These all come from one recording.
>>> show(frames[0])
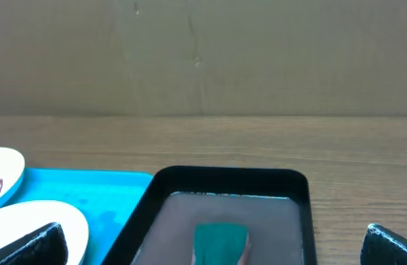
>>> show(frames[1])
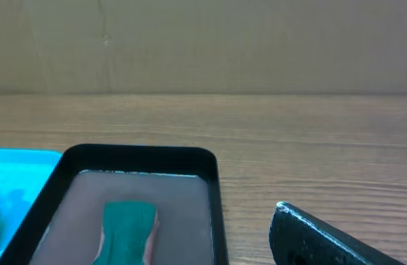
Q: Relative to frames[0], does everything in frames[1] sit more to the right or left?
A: left
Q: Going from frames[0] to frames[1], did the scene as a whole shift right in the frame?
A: no
